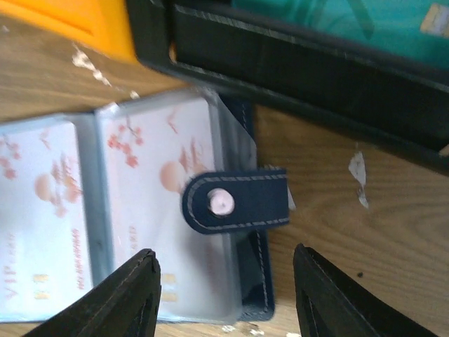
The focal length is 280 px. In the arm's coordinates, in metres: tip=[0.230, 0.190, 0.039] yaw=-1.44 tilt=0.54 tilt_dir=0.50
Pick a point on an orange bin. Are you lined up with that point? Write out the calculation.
Orange bin: at (97, 24)
Spot straight below the gripper: (234, 254)
Offset right in the image ≈ -0.042 m
Offset up in the image ≈ 0.083 m
Image right, in the arm's axes = (cos(yaw), sin(yaw)) = (cos(-1.44), sin(-1.44)) = (0.130, -0.991)
Image up, in the arm's axes = (-sin(yaw), cos(yaw)) = (0.991, 0.130)
Move = offset right * image right + offset up * image up = -0.042 * (0.130, -0.991) + 0.083 * (0.991, 0.130) = (0.077, 0.052) m
New position = tip + move = (0.230, 0.190) + (0.077, 0.052) = (0.307, 0.242) m
Length of the move = sqrt(0.077^2 + 0.052^2) = 0.093 m
Lined up (within 0.02 m)? 0.093 >= 0.02, so no
